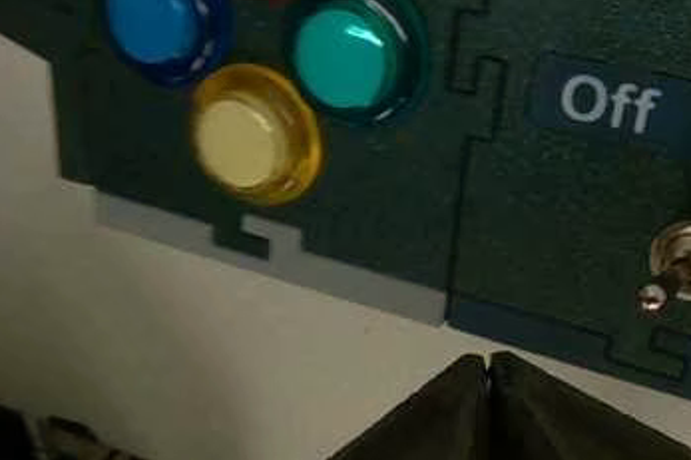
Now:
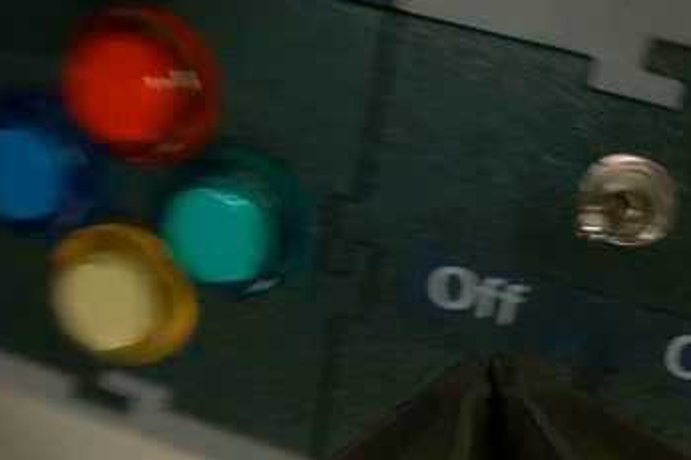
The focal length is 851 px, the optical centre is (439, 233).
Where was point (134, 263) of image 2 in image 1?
[264, 102]
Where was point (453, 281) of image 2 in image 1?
[584, 91]
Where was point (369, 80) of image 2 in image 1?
out of view
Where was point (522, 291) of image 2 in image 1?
[656, 96]
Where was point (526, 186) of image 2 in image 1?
out of view
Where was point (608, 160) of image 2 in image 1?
out of view
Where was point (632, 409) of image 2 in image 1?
out of view
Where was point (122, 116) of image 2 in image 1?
out of view
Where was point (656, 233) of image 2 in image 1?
out of view
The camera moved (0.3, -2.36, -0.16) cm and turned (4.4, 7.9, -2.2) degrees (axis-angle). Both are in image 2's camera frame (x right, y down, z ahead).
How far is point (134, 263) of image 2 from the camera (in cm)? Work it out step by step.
In image 1: (264, 102)
Lens distortion: small
Corrected for the turn = (264, 102) rotated by (-4.4, -7.9, 2.2) degrees = (144, 156)
Shift in y = 156 - 263 = -107 px
Pixels from centre = 156 - 233 = -77 px
Depth = (focal length * move down - pixels from centre * move ahead) / shift = (851 * (-2.36) - (-77) * (-0.16)) / (-107) = (-2008.36 - 12.32) / (-107) = -2020.68 / (-107) = 18.9 cm
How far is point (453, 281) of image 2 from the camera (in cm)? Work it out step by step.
In image 1: (584, 91)
Lens distortion: small
Corrected for the turn = (584, 91) rotated by (-4.4, -7.9, 2.2) degrees = (468, 162)
Shift in y = 162 - 281 = -119 px
Pixels from centre = 162 - 233 = -71 px
Depth = (focal length * move down - pixels from centre * move ahead) / shift = (851 * (-2.36) - (-71) * (-0.16)) / (-119) = (-2008.36 - 11.36) / (-119) = -2019.72 / (-119) = 17.0 cm
